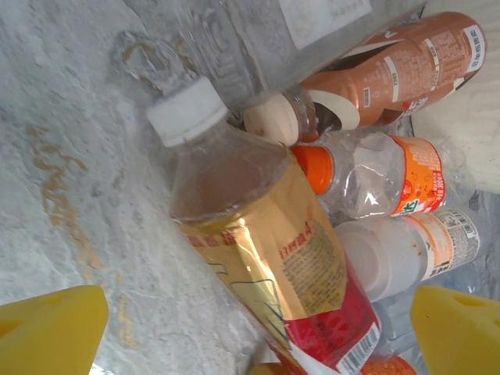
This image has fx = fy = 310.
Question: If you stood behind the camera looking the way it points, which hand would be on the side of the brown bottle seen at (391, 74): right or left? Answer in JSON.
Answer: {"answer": "right"}

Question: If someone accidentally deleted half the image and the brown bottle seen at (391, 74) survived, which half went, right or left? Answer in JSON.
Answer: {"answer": "left"}

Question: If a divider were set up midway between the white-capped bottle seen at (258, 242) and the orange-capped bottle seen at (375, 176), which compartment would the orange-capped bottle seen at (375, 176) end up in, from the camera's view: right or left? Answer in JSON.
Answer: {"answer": "right"}

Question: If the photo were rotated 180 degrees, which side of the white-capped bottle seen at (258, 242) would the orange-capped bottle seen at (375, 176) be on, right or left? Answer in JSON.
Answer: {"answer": "left"}

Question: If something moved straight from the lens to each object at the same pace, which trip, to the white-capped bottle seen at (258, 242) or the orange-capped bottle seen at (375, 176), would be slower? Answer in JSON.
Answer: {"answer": "the orange-capped bottle"}

